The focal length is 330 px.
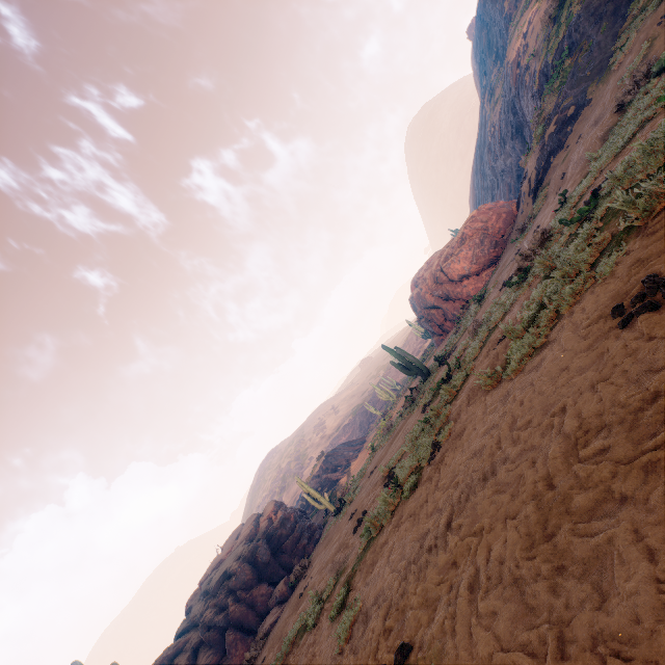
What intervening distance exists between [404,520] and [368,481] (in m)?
8.68

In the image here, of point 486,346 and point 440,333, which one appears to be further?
point 440,333

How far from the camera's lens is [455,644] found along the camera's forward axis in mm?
2541

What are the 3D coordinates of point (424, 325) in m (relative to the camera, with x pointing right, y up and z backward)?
(7.68, 0.56, -27.77)

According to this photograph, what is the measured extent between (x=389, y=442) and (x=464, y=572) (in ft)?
45.3

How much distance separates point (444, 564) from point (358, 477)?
16501mm

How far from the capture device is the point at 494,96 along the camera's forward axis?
47.4m

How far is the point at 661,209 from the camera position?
3893mm

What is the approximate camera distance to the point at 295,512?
22.3m

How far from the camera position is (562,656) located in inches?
66.9

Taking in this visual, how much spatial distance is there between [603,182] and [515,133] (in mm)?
34859

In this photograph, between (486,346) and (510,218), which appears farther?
(510,218)

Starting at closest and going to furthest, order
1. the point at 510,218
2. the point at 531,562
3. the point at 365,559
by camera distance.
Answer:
the point at 531,562
the point at 365,559
the point at 510,218

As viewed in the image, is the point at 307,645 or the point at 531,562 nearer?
the point at 531,562

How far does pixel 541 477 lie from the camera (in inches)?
111

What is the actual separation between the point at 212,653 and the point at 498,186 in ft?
174

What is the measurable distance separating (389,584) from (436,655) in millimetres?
2174

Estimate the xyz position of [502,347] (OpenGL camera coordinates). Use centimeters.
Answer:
(355, -31, -695)

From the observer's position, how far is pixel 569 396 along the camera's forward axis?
10.5ft

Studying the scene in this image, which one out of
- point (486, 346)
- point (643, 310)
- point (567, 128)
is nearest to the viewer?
point (643, 310)

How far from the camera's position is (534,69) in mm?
23438

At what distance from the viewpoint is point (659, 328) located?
101 inches

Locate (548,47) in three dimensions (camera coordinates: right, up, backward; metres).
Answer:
(13.40, 17.73, -20.67)
